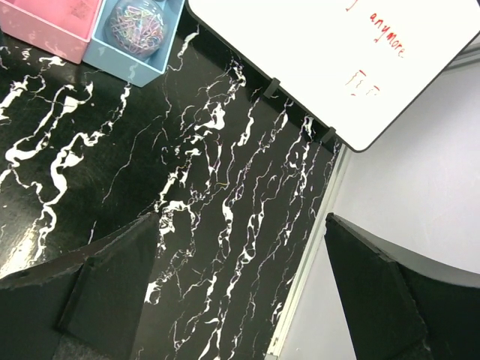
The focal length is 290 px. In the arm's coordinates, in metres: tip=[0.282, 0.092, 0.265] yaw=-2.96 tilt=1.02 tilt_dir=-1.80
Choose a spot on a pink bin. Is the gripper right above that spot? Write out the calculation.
Pink bin: at (52, 33)
Going straight down, the gripper lands at: (130, 205)
Error right in the image ≈ -0.082 m
Error up in the image ≈ 0.166 m
Image right, in the arm's axes = (cos(yaw), sin(yaw)) = (cos(-2.96), sin(-2.96)) = (-0.984, -0.181)
Image up, in the arm's axes = (-sin(yaw), cos(yaw)) = (0.181, -0.984)
Move = error right × image right + error up × image up = -0.082 × (-0.984, -0.181) + 0.166 × (0.181, -0.984) = (0.111, -0.149) m
New position = tip + move = (0.282, 0.092) + (0.111, -0.149) = (0.393, -0.057) m
Distance to move = √(0.111² + (-0.149)²) = 0.186 m
Lined up (within 0.02 m)? 0.186 ≥ 0.02, so no
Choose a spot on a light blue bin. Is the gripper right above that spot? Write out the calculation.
Light blue bin: at (137, 71)
Going straight down, the gripper lands at: (130, 205)
Error right in the image ≈ -0.003 m
Error up in the image ≈ 0.149 m
Image right, in the arm's axes = (cos(yaw), sin(yaw)) = (cos(-2.96), sin(-2.96)) = (-0.984, -0.181)
Image up, in the arm's axes = (-sin(yaw), cos(yaw)) = (0.181, -0.984)
Move = error right × image right + error up × image up = -0.003 × (-0.984, -0.181) + 0.149 × (0.181, -0.984) = (0.030, -0.146) m
New position = tip + move = (0.282, 0.092) + (0.030, -0.146) = (0.312, -0.054) m
Distance to move = √(0.030² + (-0.146)²) = 0.149 m
Lined up (within 0.02 m)? 0.149 ≥ 0.02, so no
